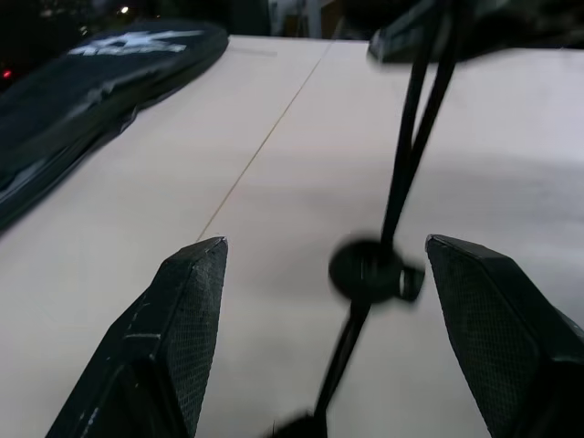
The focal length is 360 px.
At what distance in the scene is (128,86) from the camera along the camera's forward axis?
16.75 inches

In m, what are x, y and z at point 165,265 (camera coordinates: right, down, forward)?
(-0.027, 0.010, 0.077)

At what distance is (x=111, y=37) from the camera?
537 mm

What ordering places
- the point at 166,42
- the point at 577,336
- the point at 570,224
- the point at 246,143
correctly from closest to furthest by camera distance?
the point at 577,336 → the point at 570,224 → the point at 246,143 → the point at 166,42

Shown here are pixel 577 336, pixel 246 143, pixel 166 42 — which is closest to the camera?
pixel 577 336

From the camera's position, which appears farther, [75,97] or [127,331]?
[75,97]

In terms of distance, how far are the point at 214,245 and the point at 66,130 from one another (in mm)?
356

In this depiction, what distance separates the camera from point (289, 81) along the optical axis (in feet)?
1.534

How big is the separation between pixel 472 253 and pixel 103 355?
0.075m

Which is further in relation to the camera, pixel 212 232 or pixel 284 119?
pixel 284 119

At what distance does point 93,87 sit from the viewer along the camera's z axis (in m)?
0.405

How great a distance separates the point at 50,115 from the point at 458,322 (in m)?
0.420

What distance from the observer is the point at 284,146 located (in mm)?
352

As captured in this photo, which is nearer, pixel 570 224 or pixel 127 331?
pixel 127 331

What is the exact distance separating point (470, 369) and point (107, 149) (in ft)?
1.275

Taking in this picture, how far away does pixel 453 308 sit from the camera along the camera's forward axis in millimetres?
86

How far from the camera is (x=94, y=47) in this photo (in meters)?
0.506

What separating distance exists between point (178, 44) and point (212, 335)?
1.742 ft

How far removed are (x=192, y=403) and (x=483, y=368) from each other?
58mm

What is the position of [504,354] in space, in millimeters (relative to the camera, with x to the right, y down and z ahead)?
(39, 25, 65)

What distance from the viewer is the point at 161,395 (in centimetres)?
6.0

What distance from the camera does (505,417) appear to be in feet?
0.214

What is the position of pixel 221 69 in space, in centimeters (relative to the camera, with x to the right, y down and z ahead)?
(-10.1, -21.6, 51.0)
